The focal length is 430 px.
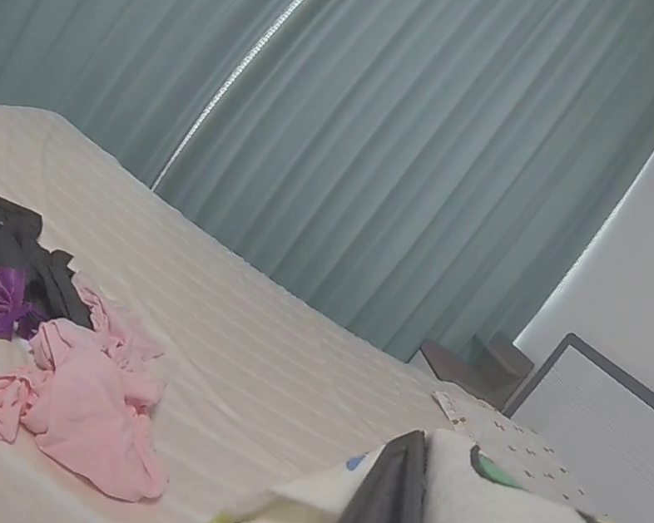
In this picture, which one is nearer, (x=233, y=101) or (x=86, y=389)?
(x=86, y=389)

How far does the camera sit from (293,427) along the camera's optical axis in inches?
30.35

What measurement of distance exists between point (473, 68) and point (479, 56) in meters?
0.06

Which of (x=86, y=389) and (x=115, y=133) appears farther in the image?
(x=115, y=133)

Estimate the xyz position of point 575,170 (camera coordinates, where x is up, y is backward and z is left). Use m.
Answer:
(0.396, -1.653, -1.082)

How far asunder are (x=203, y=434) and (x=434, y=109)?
1.42 m

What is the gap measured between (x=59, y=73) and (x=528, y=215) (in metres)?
2.02

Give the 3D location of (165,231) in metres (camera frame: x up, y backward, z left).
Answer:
(0.075, -1.165, 0.440)

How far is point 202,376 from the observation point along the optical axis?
29.07 inches

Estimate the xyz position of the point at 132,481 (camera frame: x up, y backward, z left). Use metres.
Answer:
(-0.233, -0.433, 0.214)

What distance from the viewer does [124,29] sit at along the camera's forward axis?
58.42 inches

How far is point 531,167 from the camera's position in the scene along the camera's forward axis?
1648mm

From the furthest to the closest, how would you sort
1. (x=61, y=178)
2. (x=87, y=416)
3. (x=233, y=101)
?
(x=233, y=101) → (x=61, y=178) → (x=87, y=416)

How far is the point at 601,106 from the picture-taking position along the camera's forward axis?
61.88 inches

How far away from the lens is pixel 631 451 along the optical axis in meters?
1.00

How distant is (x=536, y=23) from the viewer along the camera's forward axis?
1.48 metres

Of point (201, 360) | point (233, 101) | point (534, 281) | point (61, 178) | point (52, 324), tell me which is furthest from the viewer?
point (534, 281)

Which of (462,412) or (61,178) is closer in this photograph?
(61,178)

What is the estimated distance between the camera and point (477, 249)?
174.6 centimetres

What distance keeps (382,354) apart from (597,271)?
99.7 cm

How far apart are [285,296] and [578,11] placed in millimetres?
1689

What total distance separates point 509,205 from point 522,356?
25.86 inches

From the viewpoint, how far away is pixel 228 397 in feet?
2.40
